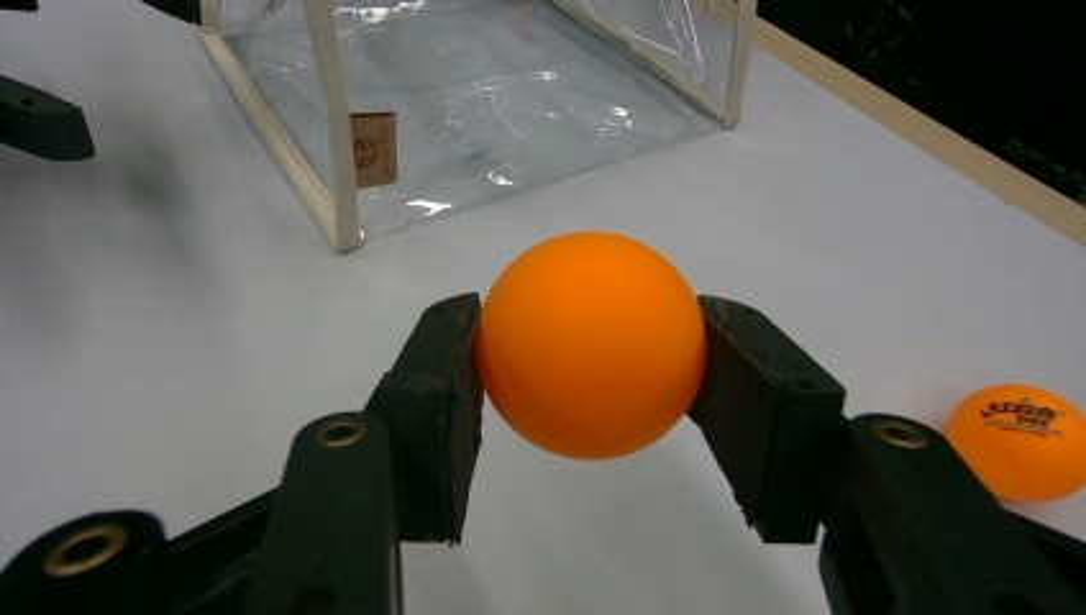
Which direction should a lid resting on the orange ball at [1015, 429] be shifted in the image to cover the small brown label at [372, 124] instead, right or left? Left
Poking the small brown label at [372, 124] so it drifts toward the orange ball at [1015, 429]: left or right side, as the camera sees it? Left
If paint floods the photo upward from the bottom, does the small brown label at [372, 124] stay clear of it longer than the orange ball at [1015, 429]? Yes
